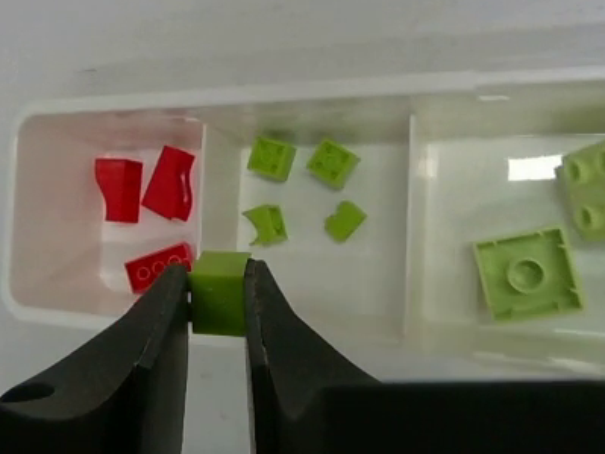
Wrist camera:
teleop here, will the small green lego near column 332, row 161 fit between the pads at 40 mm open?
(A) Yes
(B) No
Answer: A
